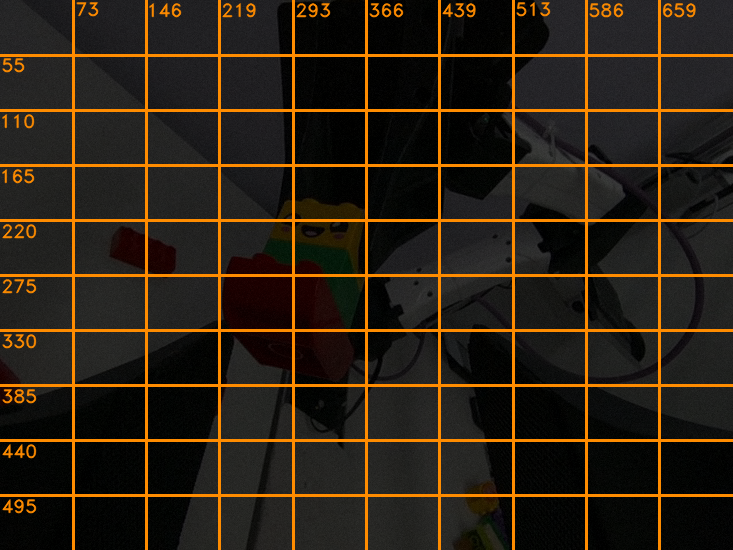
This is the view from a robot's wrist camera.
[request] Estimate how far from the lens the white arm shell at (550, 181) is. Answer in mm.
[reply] 415 millimetres, roughly.
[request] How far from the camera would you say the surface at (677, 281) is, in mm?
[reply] Roughly 1034 millimetres from the viewpoint.
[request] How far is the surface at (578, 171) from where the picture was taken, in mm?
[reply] I'd estimate 418 millimetres.
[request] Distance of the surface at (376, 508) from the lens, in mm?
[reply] 561 millimetres from the camera.
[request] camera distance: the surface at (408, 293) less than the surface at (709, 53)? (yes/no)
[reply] Yes.
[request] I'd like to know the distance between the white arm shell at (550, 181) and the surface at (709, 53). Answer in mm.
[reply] roughly 496 millimetres
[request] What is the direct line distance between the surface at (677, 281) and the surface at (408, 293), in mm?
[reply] roughly 848 millimetres
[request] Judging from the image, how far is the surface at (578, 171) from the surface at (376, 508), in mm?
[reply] Best guess: 455 millimetres.
